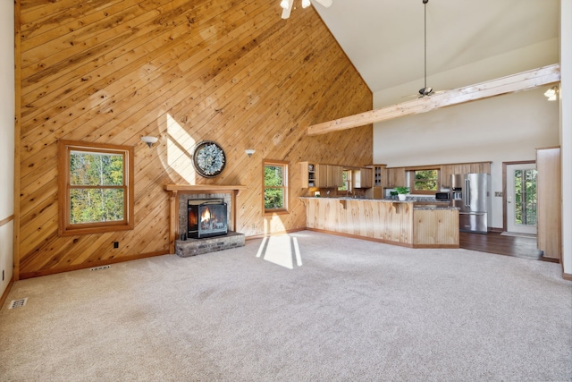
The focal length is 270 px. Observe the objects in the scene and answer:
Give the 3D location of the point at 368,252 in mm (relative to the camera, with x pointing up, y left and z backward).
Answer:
(-1217, -1631, -5230)

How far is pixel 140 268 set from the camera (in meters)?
4.20

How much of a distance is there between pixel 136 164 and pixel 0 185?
194cm

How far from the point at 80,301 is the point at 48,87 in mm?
3169

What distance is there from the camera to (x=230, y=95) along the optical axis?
237 inches

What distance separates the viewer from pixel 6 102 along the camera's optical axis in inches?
127

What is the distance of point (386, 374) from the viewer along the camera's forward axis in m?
1.78

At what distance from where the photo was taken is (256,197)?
21.9 feet

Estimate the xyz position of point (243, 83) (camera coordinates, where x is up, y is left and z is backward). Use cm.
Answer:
(253, 100, -625)

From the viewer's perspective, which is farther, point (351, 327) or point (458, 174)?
point (458, 174)

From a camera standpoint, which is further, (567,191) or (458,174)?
(458,174)

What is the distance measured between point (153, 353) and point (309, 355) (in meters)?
1.19

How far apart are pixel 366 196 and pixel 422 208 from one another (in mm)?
4110

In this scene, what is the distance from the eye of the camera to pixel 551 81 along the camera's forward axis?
13.0ft

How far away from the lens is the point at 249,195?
21.4 ft

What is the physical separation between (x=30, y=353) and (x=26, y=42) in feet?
13.6

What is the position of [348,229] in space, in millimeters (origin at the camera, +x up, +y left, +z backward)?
(-998, -1614, -6887)

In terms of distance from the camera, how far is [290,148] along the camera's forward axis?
291 inches

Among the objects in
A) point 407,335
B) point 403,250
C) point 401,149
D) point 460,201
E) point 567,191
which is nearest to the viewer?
point 407,335

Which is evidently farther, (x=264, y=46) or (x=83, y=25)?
(x=264, y=46)

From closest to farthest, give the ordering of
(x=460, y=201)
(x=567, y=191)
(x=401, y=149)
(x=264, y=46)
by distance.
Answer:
1. (x=567, y=191)
2. (x=264, y=46)
3. (x=460, y=201)
4. (x=401, y=149)

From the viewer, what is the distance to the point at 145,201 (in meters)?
4.88

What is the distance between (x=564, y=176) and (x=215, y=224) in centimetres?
577
